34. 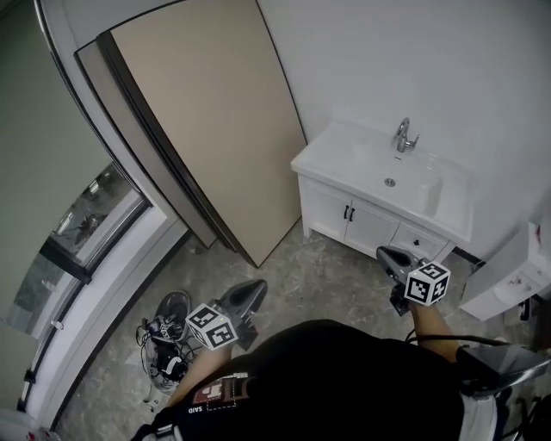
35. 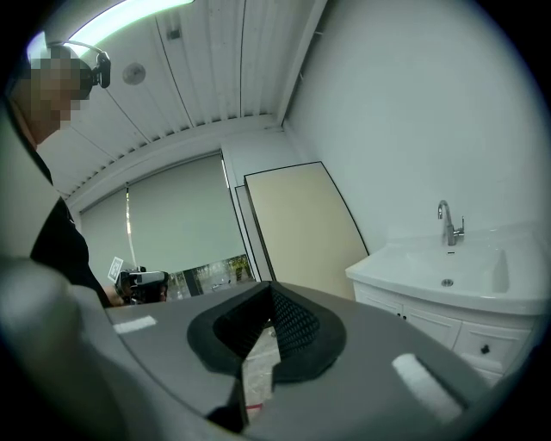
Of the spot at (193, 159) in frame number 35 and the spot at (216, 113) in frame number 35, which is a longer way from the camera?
The spot at (193, 159) in frame number 35.
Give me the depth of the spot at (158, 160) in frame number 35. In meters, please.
1.53 m.
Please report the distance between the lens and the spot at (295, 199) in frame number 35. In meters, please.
1.21 m.
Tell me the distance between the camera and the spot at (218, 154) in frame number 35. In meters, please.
1.86 m.
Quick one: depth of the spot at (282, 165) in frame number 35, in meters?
1.77 m.
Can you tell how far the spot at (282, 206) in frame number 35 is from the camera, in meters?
1.17 m.
